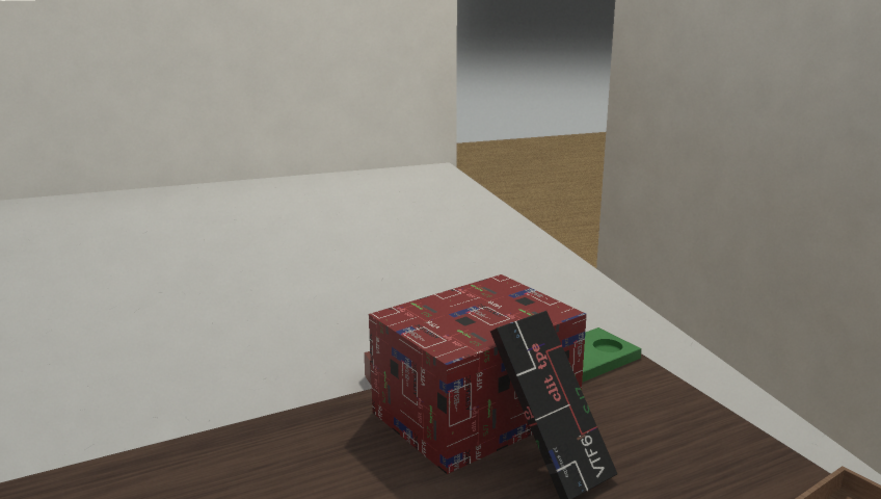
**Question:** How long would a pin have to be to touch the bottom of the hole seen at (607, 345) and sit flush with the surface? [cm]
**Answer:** 0.6 centimeters

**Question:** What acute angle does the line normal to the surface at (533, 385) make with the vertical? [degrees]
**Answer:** 51°

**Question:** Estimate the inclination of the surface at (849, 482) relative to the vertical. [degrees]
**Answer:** 0°

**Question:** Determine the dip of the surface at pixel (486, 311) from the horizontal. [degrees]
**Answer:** 0°

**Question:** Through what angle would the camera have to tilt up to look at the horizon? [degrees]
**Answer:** 20°

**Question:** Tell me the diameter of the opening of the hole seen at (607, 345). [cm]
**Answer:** 2.4 centimeters

